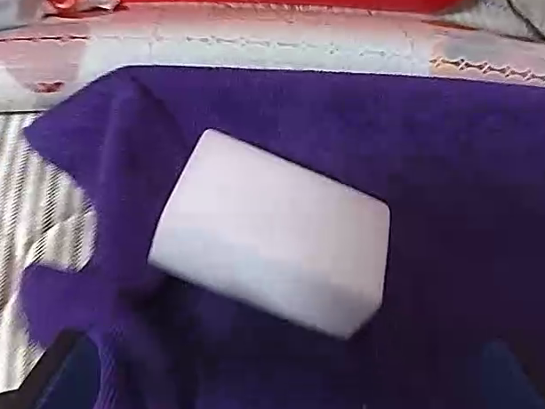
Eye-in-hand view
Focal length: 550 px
If the fingers spread to 2 centimetres, is the white sponge block located at (x=269, y=243) narrow enough for them?
Nope.

To get to the purple towel located at (x=434, y=213) in this view, which way must the white sponge block located at (x=269, y=243) slide, left or right?
Right.

